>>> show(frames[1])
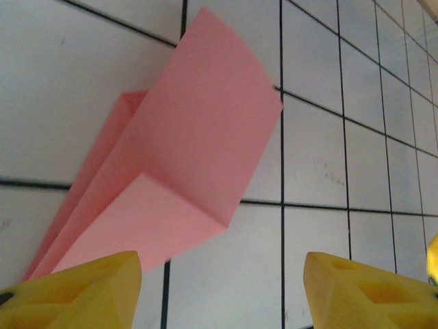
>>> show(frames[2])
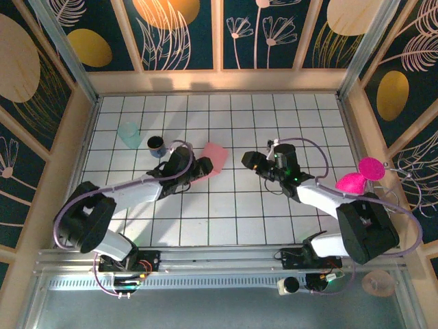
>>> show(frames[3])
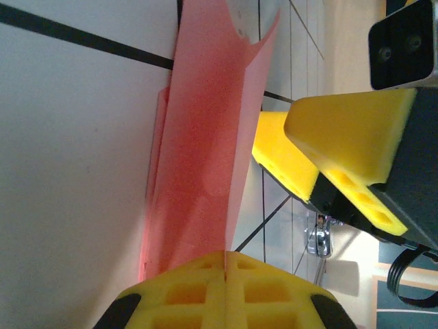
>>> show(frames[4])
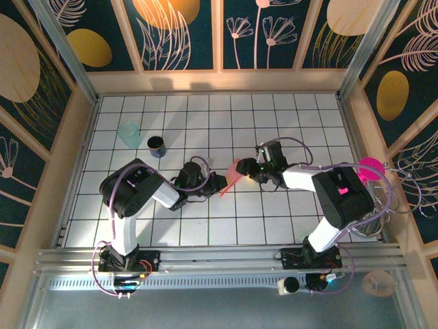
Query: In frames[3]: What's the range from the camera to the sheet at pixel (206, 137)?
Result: Approximately 12.4 centimeters.
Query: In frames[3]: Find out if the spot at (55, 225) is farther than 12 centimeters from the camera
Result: no
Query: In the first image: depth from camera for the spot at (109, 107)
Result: Depth: 15.1 centimeters.
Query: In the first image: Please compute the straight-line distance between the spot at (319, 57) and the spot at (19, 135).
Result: My estimate is 27.4 centimeters.
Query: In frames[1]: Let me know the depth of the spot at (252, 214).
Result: Estimated at 20.2 centimeters.
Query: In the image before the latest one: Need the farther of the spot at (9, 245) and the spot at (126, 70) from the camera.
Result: The spot at (126, 70) is the farther one.
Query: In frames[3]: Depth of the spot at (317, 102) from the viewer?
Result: It's 10.0 centimeters away.
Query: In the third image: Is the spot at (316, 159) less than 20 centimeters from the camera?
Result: yes
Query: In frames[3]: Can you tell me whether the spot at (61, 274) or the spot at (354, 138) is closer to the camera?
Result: I'd say the spot at (61, 274).
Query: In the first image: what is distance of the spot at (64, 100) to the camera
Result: The camera is 13.8 centimeters from the spot at (64, 100).
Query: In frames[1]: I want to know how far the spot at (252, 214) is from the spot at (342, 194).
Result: 12.7 centimeters
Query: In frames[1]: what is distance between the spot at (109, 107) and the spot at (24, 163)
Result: Somewhere around 5.1 centimeters.
